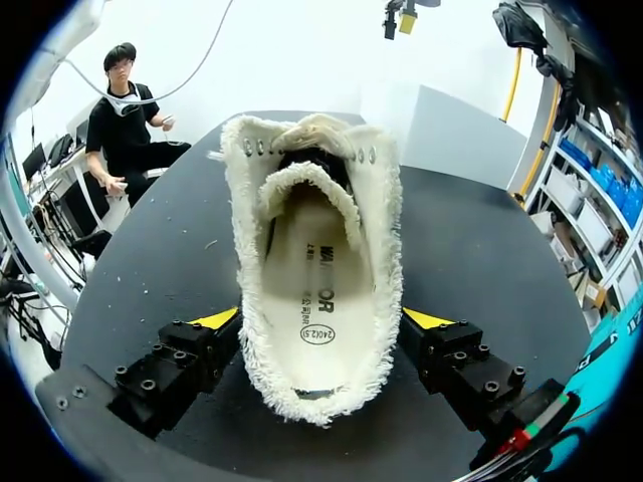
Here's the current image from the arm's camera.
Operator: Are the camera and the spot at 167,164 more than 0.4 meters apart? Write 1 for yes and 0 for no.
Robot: 1
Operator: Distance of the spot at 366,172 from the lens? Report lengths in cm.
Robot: ~11.1 centimeters.
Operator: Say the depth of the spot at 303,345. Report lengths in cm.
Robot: ~9.2 centimeters.
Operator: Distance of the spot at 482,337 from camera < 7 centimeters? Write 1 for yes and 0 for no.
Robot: 0
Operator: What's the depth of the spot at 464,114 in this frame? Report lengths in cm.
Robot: ~23.8 centimeters.
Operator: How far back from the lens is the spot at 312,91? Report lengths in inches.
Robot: ~38.3 inches.
